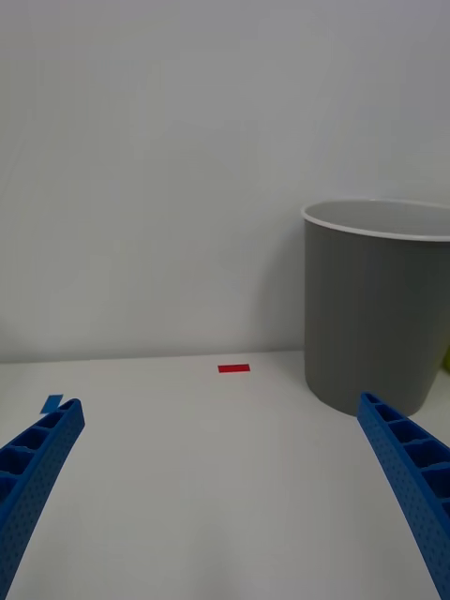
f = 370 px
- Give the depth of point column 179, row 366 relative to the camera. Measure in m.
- around 0.545 m
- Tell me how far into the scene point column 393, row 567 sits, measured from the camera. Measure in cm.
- around 28.5 cm
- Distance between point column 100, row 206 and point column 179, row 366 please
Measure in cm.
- around 24.8 cm
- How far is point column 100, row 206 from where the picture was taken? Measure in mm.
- around 480 mm
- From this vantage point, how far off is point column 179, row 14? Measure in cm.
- around 40.6 cm
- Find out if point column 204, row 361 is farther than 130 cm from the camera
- no
